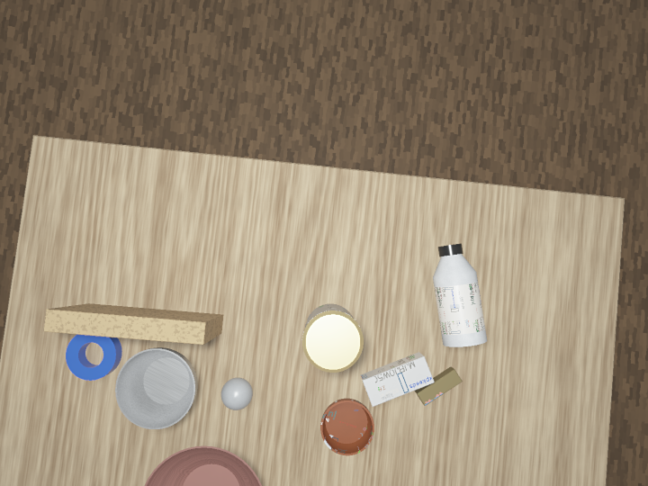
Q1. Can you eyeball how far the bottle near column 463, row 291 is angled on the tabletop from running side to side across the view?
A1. about 82 deg

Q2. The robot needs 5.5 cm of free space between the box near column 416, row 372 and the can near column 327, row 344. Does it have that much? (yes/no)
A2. no

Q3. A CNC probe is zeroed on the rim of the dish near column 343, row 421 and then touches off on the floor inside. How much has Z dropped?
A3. about 2.3 cm

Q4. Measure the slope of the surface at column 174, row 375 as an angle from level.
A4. about 0 deg

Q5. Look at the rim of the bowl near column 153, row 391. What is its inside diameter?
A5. about 9.2 cm

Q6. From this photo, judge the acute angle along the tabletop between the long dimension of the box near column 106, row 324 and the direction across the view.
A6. about 5 deg

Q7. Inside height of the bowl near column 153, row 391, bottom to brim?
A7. about 4.2 cm

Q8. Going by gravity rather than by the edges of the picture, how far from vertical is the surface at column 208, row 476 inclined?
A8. about 90 deg

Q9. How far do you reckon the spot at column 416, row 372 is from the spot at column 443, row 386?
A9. about 4.5 cm

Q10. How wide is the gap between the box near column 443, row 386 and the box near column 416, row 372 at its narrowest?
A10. about 0.4 cm

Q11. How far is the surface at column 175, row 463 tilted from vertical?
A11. about 38 deg

